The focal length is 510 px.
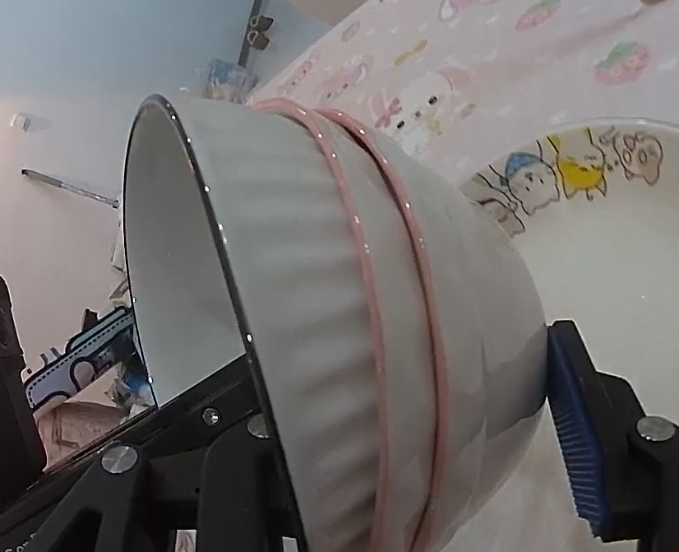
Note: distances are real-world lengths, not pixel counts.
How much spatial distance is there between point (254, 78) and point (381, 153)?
10.409 feet

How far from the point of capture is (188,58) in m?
3.00

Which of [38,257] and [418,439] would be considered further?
[38,257]

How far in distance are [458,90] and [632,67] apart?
127mm

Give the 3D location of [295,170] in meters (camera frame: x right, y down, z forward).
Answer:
(-0.007, -0.016, 0.078)

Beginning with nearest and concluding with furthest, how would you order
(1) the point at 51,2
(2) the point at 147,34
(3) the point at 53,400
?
1. (3) the point at 53,400
2. (1) the point at 51,2
3. (2) the point at 147,34

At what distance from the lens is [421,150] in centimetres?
32.5

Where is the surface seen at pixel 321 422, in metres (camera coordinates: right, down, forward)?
(-0.003, 0.021, 0.070)

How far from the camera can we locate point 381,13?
425mm

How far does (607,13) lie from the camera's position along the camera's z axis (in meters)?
0.22

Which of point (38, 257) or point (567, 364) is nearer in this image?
point (567, 364)

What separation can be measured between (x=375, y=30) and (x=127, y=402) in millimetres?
575

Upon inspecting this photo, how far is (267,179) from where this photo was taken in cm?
7.4

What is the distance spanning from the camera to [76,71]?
98.73 inches

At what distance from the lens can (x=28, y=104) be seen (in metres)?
2.30

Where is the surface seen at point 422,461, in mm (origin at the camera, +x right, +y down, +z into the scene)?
(12, 31, 80)

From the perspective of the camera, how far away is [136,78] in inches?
108.52

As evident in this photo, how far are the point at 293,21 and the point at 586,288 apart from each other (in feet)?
9.84

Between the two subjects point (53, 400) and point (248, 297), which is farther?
point (53, 400)

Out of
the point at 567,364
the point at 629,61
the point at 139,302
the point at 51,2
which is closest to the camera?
the point at 567,364

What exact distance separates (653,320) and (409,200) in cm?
13.7

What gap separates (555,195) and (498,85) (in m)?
0.12

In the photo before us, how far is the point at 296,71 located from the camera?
0.55 m
